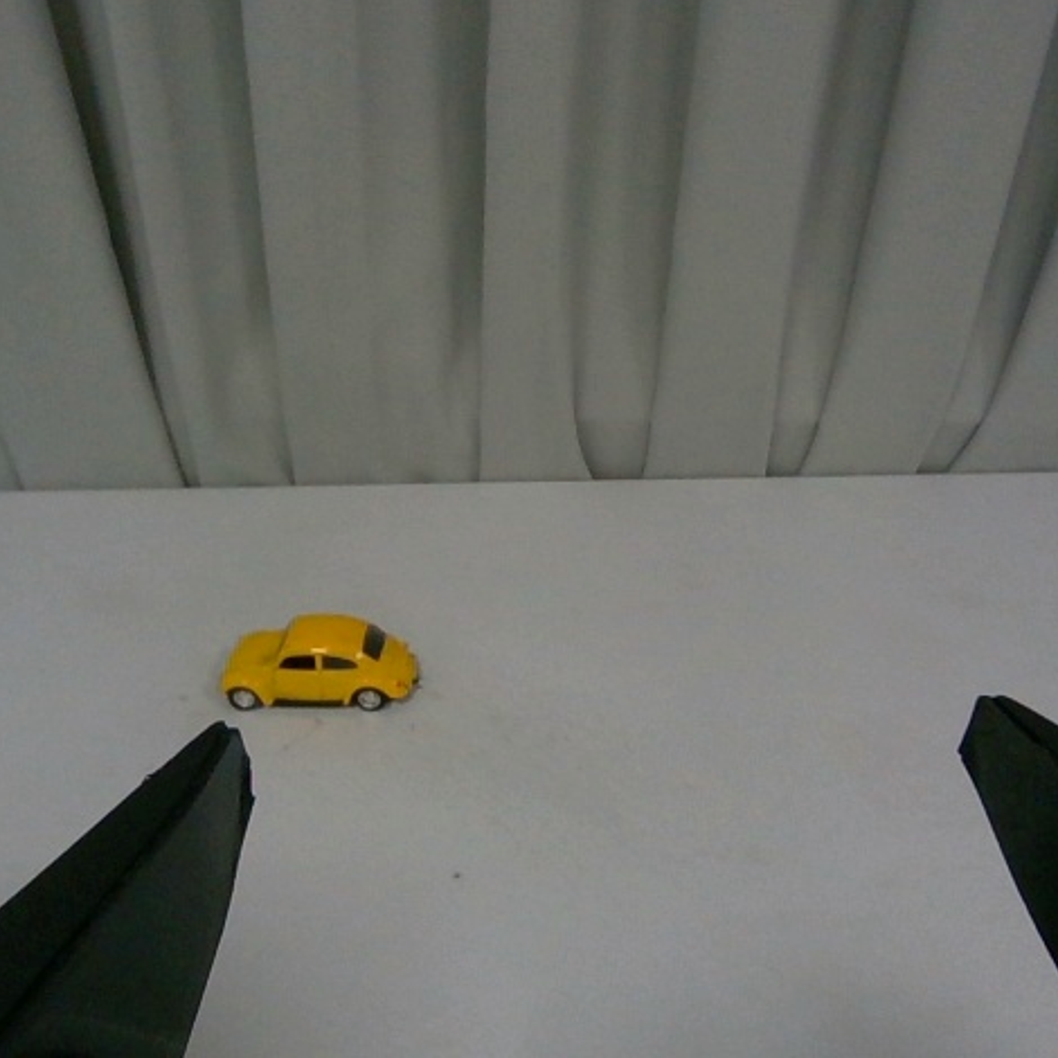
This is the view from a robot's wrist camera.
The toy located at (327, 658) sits 46 centimetres from the camera.
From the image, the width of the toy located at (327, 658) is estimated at 5 centimetres.
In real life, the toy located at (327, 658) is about 10 centimetres long.
